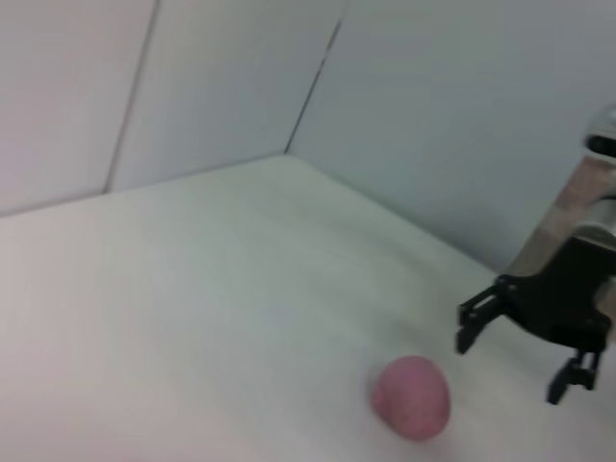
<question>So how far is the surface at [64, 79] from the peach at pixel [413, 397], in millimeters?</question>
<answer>383 mm</answer>
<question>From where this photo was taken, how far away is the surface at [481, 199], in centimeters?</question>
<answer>87.2 cm</answer>
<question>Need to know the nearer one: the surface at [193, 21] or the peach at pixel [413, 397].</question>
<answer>the peach at pixel [413, 397]</answer>
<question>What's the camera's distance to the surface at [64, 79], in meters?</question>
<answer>0.491 m</answer>
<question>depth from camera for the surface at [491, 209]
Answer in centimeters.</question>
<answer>87.1 cm</answer>
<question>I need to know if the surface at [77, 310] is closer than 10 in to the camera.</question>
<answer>no</answer>
